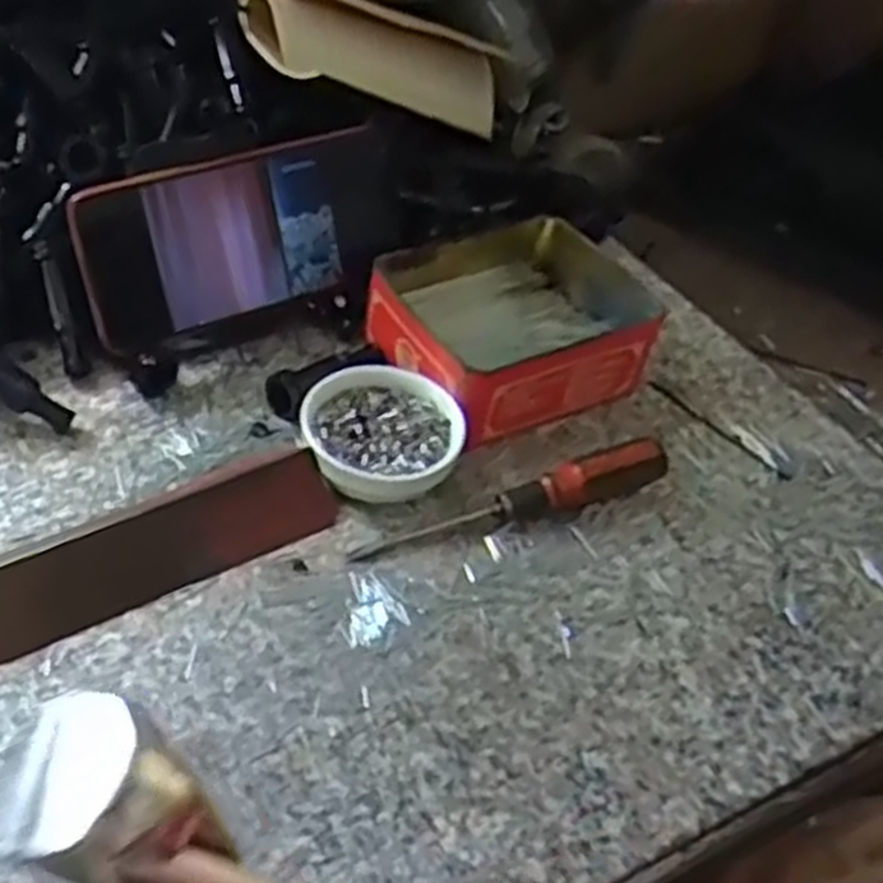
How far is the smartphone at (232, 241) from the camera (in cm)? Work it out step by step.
Edge pixels: (82, 282), (398, 212)
Real size across the view: about 16.0 cm
Apparent size = sqrt((398 - 82)^2 + (282 - 212)^2) = 324 px
Focal length: about 970 px
Depth = focal length * real size / apparent size = 970 * 16.0 / 324 = 47.9 cm
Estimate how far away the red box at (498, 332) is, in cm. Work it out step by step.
Edge pixels: (393, 363), (639, 279)
Real size across the view: about 13.3 cm
Apparent size = sqrt((639 - 393)^2 + (363 - 279)^2) = 260 px
Depth = focal length * real size / apparent size = 970 * 13.3 / 260 = 49.6 cm
